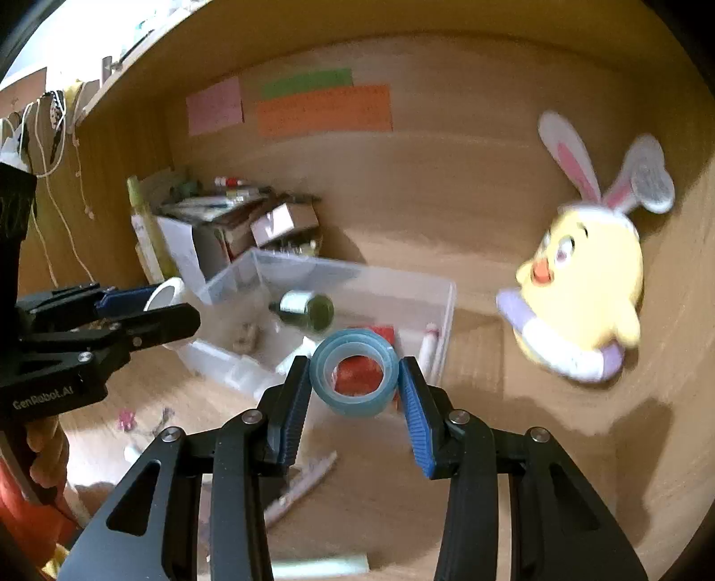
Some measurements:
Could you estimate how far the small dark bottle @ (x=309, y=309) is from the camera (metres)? 0.284 m
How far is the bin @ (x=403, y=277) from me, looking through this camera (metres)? 0.285 m
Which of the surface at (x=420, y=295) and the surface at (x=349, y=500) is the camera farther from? the surface at (x=420, y=295)
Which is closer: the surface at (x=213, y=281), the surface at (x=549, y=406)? the surface at (x=549, y=406)
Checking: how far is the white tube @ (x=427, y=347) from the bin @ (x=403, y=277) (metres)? 0.077 m
